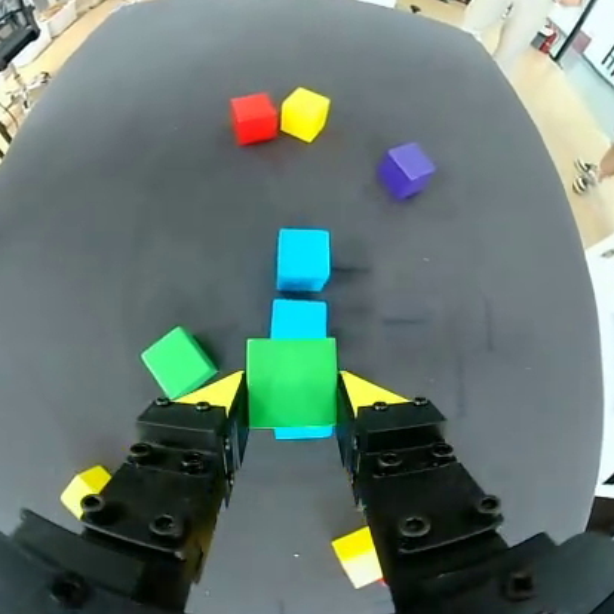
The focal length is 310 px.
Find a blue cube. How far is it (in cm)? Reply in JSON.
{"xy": [301, 249], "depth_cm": 18.4}
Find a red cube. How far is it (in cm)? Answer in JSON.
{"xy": [252, 110], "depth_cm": 22.4}
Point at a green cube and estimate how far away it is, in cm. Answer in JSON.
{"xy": [291, 372], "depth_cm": 9.7}
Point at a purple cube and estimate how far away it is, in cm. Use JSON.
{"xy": [407, 169], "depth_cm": 21.7}
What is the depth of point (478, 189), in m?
0.257
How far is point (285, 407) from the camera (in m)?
0.092
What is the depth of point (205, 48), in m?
0.302
